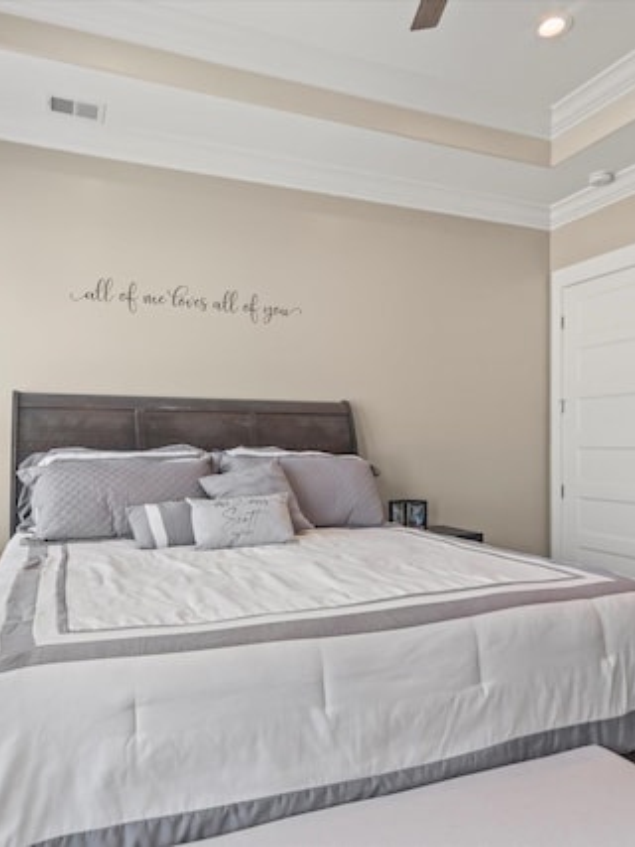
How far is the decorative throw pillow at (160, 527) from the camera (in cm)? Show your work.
Edge pixels: (127, 523), (192, 523)
Actual size ≈ 26.8 cm
Size in pixels = 192 − 127 = 65 px
Focal length ≈ 620 px
Distance = focal length × actual size ÷ size in pixels = 620 × 26.8 ÷ 65 = 255.6 cm
